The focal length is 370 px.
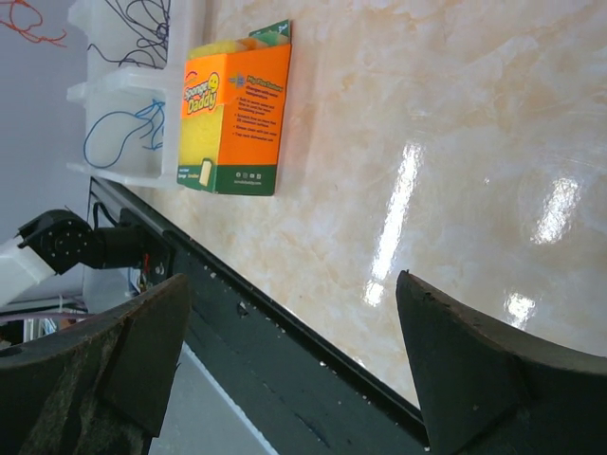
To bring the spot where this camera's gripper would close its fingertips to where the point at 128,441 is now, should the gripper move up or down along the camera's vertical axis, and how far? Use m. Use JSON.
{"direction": "down", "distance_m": 0.034}

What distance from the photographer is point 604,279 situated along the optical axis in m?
0.182

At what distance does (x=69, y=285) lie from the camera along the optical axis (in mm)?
831

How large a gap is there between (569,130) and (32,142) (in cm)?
82.3

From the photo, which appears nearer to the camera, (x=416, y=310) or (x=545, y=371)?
(x=545, y=371)

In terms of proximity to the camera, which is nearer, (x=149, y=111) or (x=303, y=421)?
(x=303, y=421)

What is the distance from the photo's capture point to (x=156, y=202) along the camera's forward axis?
1.823 ft

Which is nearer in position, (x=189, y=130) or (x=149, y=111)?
(x=189, y=130)

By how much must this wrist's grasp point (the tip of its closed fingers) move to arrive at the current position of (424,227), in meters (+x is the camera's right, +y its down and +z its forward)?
(0.085, -0.023, 0.101)

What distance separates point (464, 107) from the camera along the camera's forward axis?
229 mm

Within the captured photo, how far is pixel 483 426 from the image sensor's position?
3.17 inches

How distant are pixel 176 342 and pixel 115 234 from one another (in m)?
0.458

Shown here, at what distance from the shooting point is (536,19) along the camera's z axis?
7.84 inches

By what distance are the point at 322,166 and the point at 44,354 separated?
26.4cm

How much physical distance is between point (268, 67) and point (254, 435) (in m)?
0.362

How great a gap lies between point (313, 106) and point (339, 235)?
4.48 inches

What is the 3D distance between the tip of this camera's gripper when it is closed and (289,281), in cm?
20.1

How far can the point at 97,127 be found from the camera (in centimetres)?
51.3

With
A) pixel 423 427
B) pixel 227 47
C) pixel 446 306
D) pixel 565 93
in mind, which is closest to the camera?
pixel 446 306

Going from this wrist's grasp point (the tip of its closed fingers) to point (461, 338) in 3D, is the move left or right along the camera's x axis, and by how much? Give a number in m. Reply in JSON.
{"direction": "right", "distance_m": 0.043}

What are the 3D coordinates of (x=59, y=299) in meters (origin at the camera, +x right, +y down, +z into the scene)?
(-0.548, 0.154, 0.825)

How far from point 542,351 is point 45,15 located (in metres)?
0.850

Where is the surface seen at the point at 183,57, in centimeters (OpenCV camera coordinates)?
(-13.3, -19.3, 41.1)

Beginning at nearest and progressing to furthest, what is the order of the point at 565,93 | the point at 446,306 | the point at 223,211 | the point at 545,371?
the point at 545,371 < the point at 446,306 < the point at 565,93 < the point at 223,211

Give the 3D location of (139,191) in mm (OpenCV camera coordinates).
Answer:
(-266, -63, 602)

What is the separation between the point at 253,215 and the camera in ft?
1.263

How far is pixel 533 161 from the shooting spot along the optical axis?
20.2 cm
